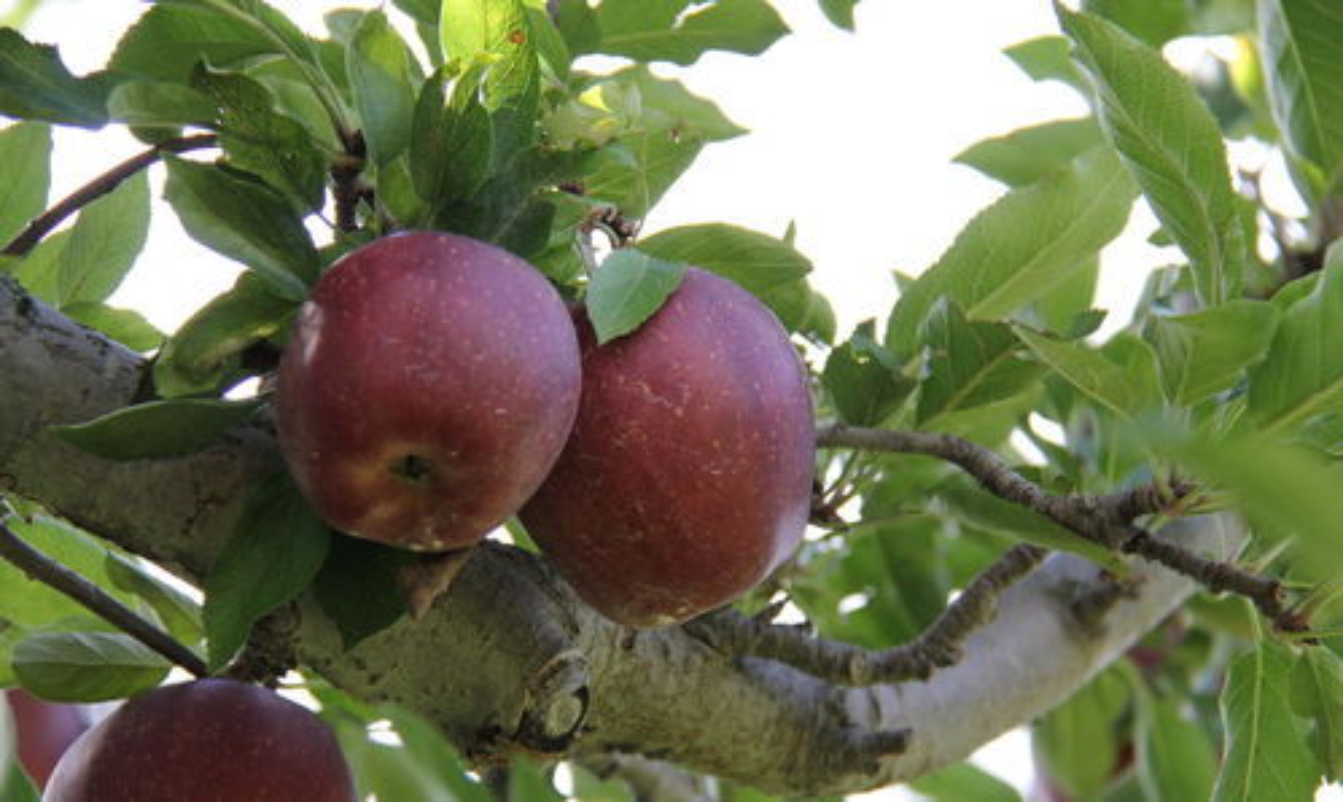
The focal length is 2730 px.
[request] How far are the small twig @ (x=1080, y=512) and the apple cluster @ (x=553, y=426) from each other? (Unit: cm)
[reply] 16.9 cm
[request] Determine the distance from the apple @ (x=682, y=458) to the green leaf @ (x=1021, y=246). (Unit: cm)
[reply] 19.3 cm
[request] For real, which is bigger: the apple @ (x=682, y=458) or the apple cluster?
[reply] the apple cluster
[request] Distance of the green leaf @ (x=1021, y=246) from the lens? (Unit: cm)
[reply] 76.7 cm
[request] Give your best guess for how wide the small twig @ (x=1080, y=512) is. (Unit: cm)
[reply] 1.0 cm
